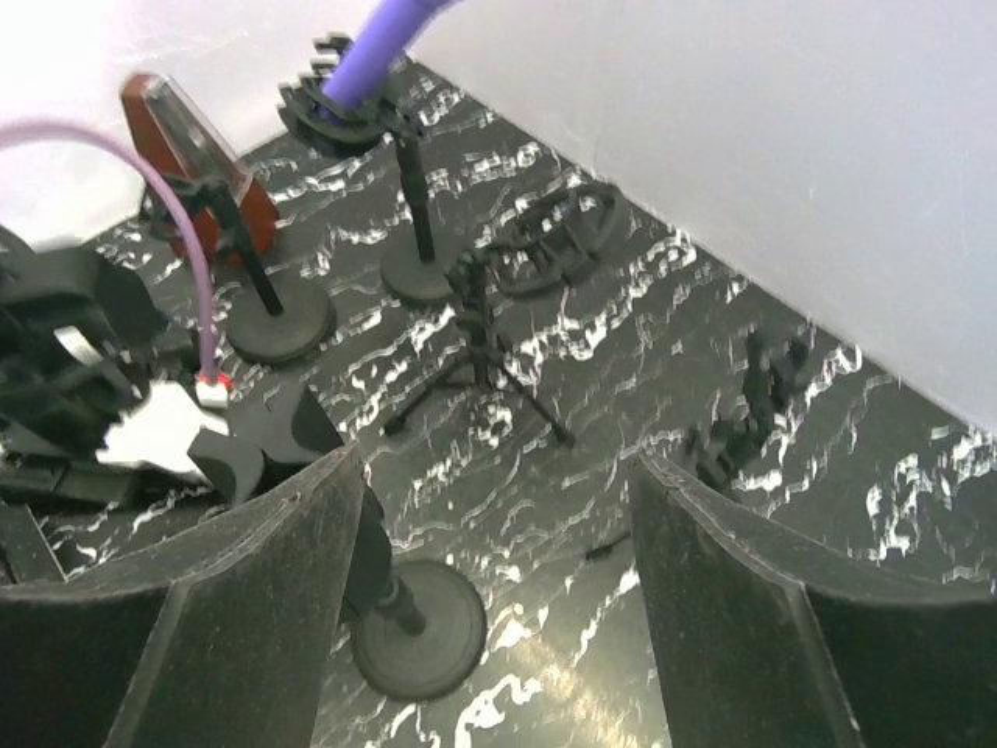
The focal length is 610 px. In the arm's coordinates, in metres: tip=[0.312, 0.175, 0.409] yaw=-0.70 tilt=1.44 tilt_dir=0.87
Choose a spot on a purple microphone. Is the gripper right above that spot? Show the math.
Purple microphone: pixel (368, 53)
Where the gripper would land: (510, 679)
Offset right in the image ~ -0.103 m
Offset up in the image ~ 0.408 m
Image right, in the arm's axes = (cos(yaw), sin(yaw)) = (cos(-0.70), sin(-0.70)) = (0.765, -0.644)
Image up, in the arm's axes = (-sin(yaw), cos(yaw)) = (0.644, 0.765)
Move = offset right * image right + offset up * image up = -0.103 * (0.765, -0.644) + 0.408 * (0.644, 0.765) = (0.184, 0.378) m
Target = tip + move = (0.312, 0.175) + (0.184, 0.378) = (0.496, 0.553) m
Length of the move = sqrt(0.184**2 + 0.378**2) = 0.420 m
Lined up (within 0.02 m)? 0.420 >= 0.02, so no
